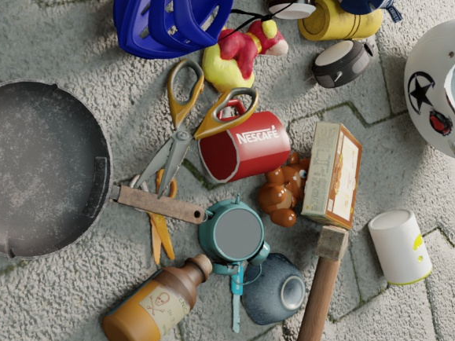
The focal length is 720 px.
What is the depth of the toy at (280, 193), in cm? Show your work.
Edge pixels: (295, 151), (275, 224)
Actual size ≈ 11.4 cm
Apparent size = √((295 − 275)² + (224 − 151)²) = 76 px
Depth = focal length × actual size ÷ apparent size = 720 × 11.4 ÷ 76 = 108.0 cm
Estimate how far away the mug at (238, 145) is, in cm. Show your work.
Edge pixels: (197, 142), (290, 142)
Actual size ≈ 13.1 cm
Apparent size = 290 − 197 = 93 px
Depth = focal length × actual size ÷ apparent size = 720 × 13.1 ÷ 93 = 101.4 cm
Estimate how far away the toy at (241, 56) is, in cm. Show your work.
Edge pixels: (209, 83), (275, 21)
Actual size ≈ 12.8 cm
Apparent size = √((275 − 209)² + (83 − 21)²) = 91 px
Depth = focal length × actual size ÷ apparent size = 720 × 12.8 ÷ 91 = 101.3 cm
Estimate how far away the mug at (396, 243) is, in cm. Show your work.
Edge pixels: (387, 211), (412, 283)
Actual size ≈ 13.1 cm
Apparent size = √((412 − 387)² + (283 − 211)²) = 76 px
Depth = focal length × actual size ÷ apparent size = 720 × 13.1 ÷ 76 = 124.1 cm
